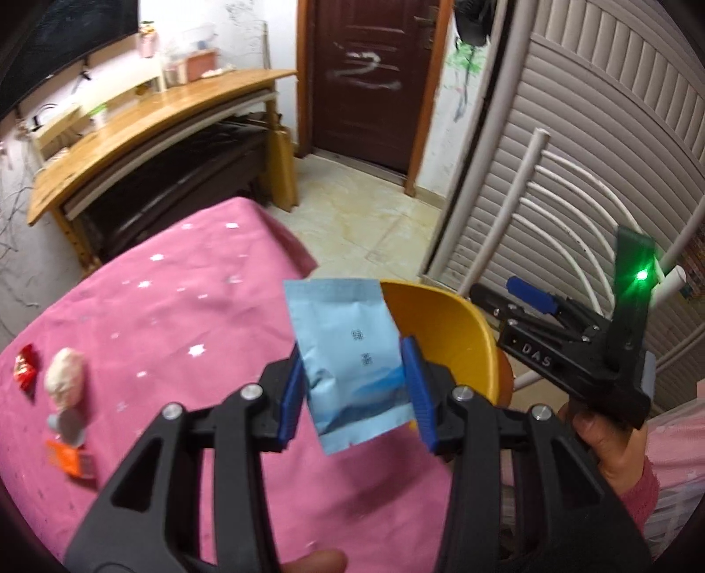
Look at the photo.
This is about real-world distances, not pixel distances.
The Euclidean distance from point (385, 364) to point (205, 308) measures 0.162 m.
In terms of distance to the camera, between point (312, 488) and point (385, 364) the larger belongs to point (312, 488).
The photo places point (347, 241) at a depth of 1.408 m.
The distance from the camera to point (205, 308) is 0.196 m.
By my estimate, point (379, 199) is 1.649 m from the camera.
